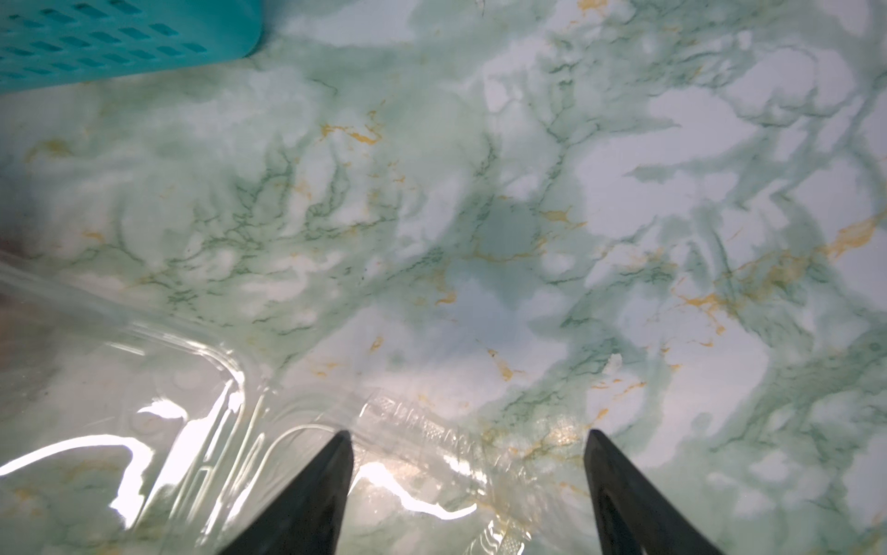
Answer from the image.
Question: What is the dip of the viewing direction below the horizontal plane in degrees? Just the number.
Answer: 88

